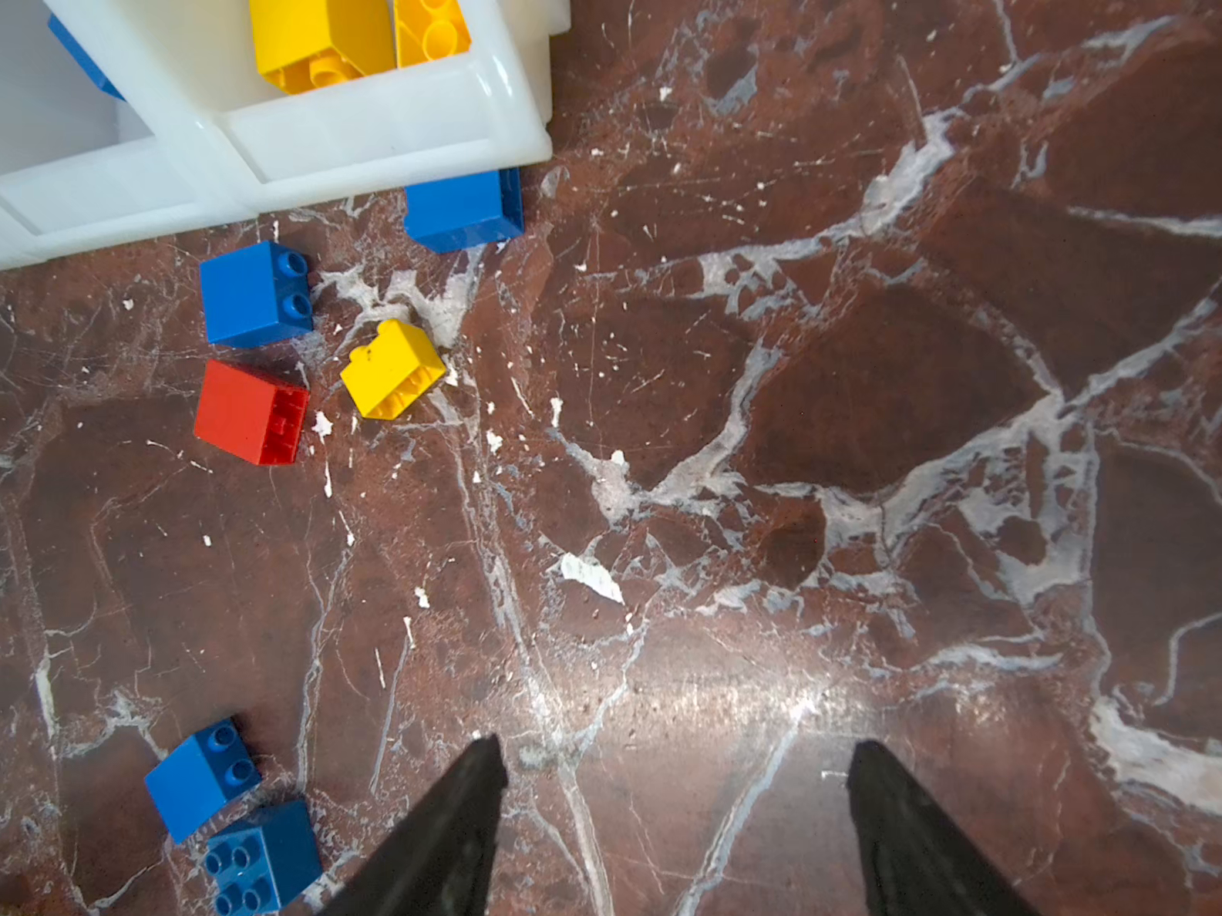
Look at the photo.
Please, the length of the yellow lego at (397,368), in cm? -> 3.5 cm.
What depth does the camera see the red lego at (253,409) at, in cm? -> 21.1 cm.
